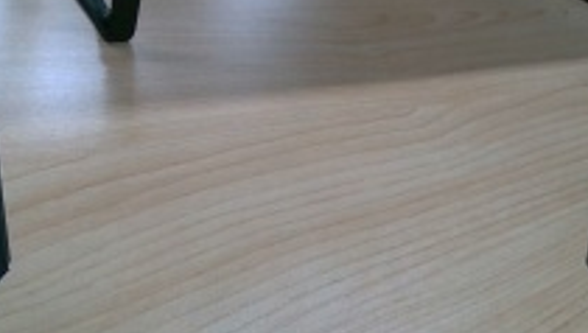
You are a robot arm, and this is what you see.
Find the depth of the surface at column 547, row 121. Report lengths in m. Its depth is about 0.336 m.
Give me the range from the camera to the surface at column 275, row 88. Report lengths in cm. 29.0 cm, roughly.
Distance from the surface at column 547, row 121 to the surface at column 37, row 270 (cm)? 27.0 cm
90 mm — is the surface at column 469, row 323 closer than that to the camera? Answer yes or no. No.
